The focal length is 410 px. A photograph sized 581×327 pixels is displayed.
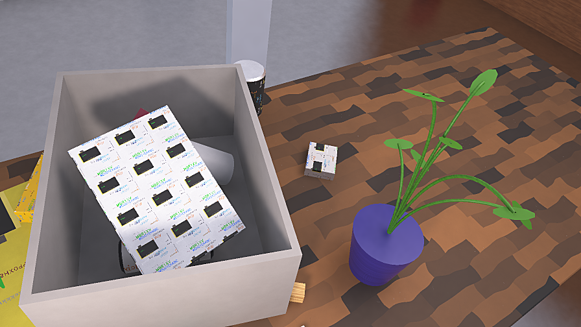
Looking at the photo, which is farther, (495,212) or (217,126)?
(217,126)

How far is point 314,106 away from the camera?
0.964m

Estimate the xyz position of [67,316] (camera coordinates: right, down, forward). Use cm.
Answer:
(-24.6, 16.8, 45.4)

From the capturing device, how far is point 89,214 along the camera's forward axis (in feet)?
2.255

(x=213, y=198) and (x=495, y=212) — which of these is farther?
(x=213, y=198)

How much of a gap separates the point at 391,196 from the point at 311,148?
0.184 meters

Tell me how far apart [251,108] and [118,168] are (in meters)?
0.222

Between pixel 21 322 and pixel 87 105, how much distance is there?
353mm

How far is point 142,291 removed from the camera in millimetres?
458

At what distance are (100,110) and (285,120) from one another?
1.229ft

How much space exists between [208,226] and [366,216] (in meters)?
0.240

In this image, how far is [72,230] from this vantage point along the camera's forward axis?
613mm

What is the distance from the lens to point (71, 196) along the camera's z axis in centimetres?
62.4

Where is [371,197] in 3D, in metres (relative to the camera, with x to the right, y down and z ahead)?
(0.156, 0.066, 0.795)

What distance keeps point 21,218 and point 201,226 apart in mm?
313

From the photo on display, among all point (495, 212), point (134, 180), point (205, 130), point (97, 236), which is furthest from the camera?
point (205, 130)

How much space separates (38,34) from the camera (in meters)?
2.435

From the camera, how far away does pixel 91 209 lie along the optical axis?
0.694 m

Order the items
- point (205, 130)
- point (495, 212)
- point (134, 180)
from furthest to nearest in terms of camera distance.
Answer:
1. point (205, 130)
2. point (134, 180)
3. point (495, 212)

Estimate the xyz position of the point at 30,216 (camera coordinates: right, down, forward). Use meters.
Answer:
(-0.412, 0.084, 0.654)

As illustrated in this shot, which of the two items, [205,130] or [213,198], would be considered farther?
[205,130]

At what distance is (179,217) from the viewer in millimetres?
571

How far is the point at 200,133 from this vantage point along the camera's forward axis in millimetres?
834
